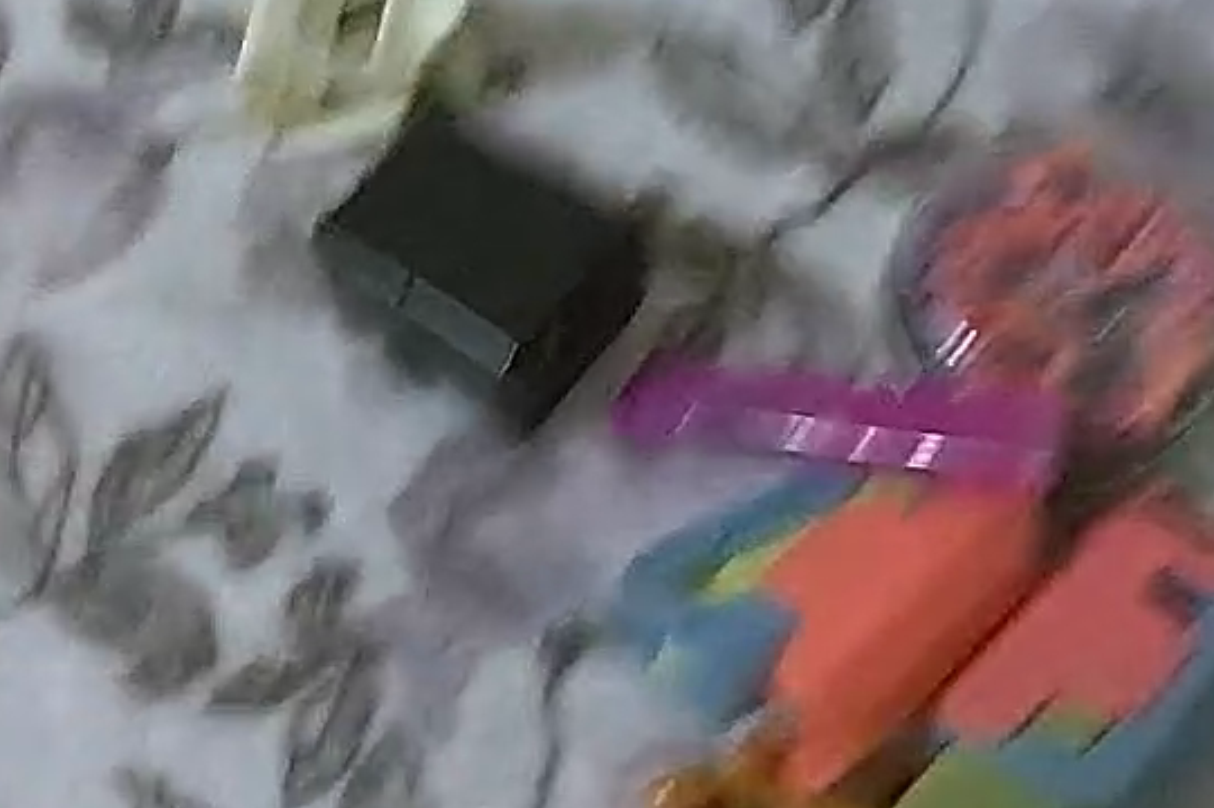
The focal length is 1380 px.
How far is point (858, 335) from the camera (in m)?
0.273
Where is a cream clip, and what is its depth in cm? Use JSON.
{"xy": [348, 16], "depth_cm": 26.6}
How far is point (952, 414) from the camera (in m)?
0.235
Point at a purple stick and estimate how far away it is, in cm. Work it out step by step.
Location: (833, 418)
Edge pixels: (622, 394), (1070, 445)
Span in pixels = √((1070 - 622)² + (445 - 394)²) = 451 px
Actual span ≈ 8.1 cm
Distance = focal length × actual span / span in pixels = 1380 × 8.1 / 451 = 24.8 cm
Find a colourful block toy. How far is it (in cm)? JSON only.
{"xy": [1111, 636], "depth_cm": 22.4}
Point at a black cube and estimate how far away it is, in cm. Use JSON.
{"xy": [481, 290], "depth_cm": 23.8}
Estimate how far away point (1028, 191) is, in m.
0.259
